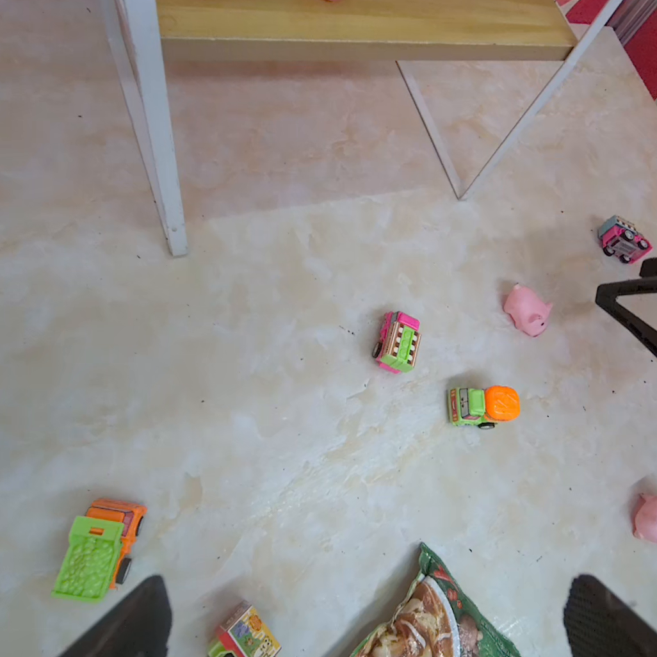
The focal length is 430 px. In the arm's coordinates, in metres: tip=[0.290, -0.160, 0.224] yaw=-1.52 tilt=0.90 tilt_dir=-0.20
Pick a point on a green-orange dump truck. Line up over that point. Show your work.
Green-orange dump truck: pixel (102, 549)
Spot straight below the gripper: (269, 559)
Offset right in the picture: about -0.092 m
Offset up in the picture: about 0.008 m
Picture right, in the arm's axes = (cos(yaw), sin(yaw)) = (cos(-1.52), sin(-1.52)) = (0.051, -0.999)
Picture up, in the arm's axes = (-sin(yaw), cos(yaw)) = (0.999, 0.051)
Move = offset right * picture right + offset up * picture up = -0.092 * (0.051, -0.999) + 0.008 * (0.999, 0.051) = (0.003, 0.092) m
Goal = tip + move = (0.290, -0.160) + (0.003, 0.092) = (0.293, -0.068) m
Length of the move = sqrt(0.003^2 + 0.092^2) = 0.092 m
Lined up before the move (within 0.02 m)? 0.092 >= 0.02, so no
